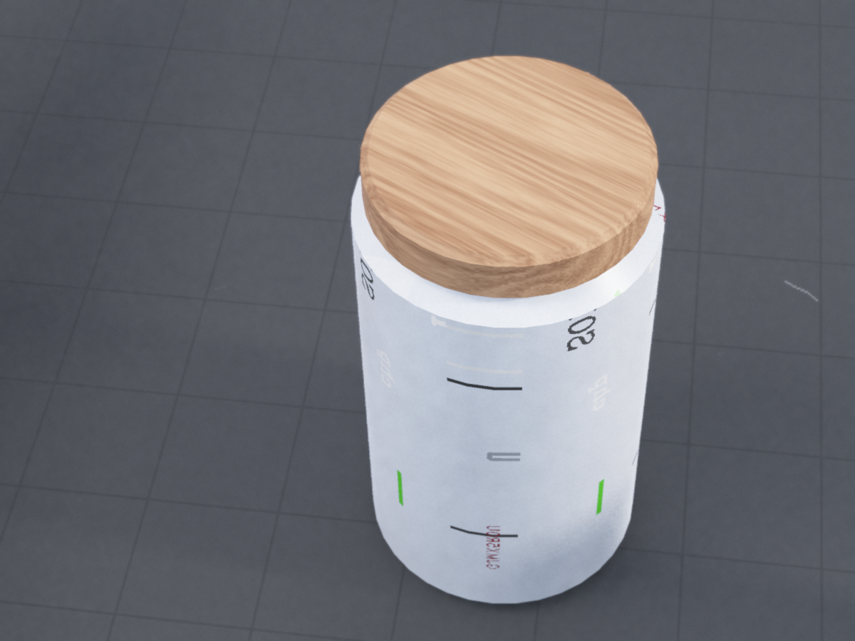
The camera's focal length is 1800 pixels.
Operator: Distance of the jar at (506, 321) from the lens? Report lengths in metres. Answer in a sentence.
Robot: I'd say 0.423 meters.
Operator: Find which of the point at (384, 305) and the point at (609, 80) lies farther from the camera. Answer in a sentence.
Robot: My answer is the point at (609, 80).
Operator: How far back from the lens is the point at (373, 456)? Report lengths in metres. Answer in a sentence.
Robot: The depth is 0.510 meters.
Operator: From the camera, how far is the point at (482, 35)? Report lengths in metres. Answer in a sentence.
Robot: Its depth is about 0.687 meters.
